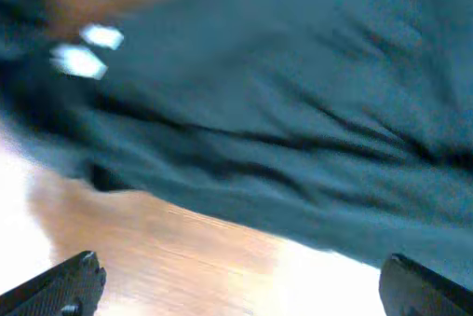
In the image from the wrist camera, what shift lines the gripper up on the garment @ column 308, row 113? 0.054 m right and 0.003 m up
How far to go forward till I'm level with the garment? 0.164 m
